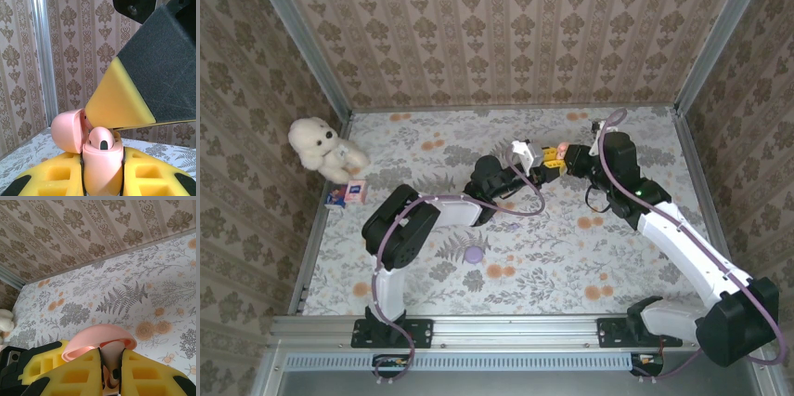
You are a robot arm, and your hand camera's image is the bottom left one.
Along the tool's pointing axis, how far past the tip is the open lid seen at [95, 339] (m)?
0.005 m
